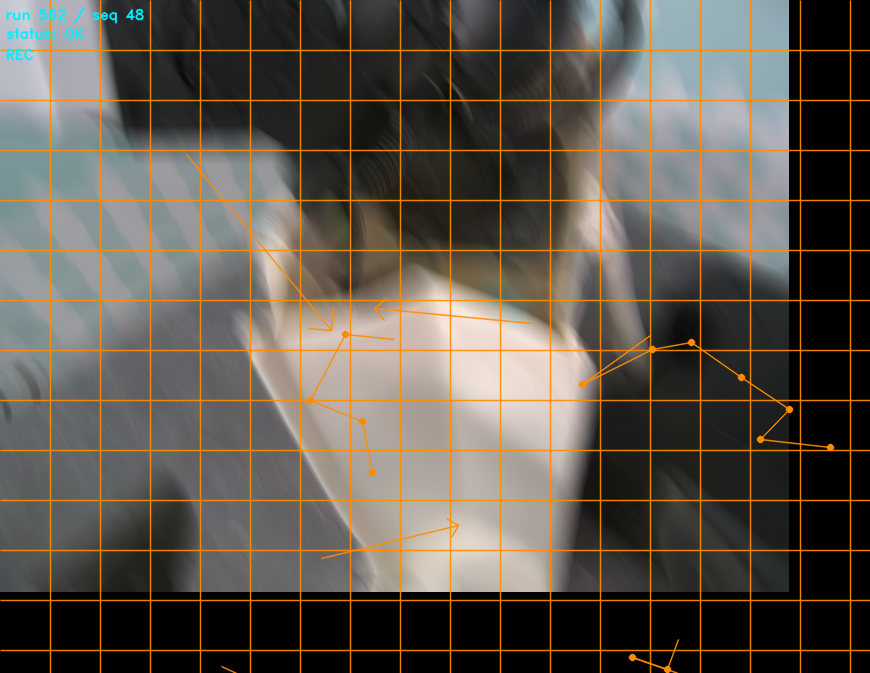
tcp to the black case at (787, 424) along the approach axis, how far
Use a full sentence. In the gripper's forward direction, the gap from the tips to the black case at (787, 424) measures 171 mm.
